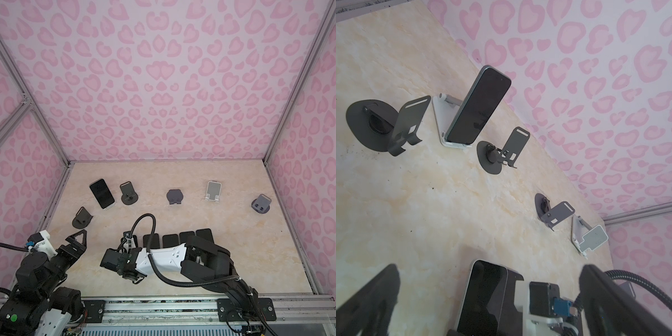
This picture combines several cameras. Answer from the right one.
What's the range from the camera to the white phone stand located at <439, 116>?
About 15.0 inches
alignment move for the white phone stand located at <439, 116>?
Left 3.8 inches / up 0.1 inches
how far is the white-edged phone located at <483, 297> in front of gripper along the direction its pointing
About 4.9 inches
Fingertips: closer than 20 inches to the dark-screened phone located at <477, 107>?
Yes
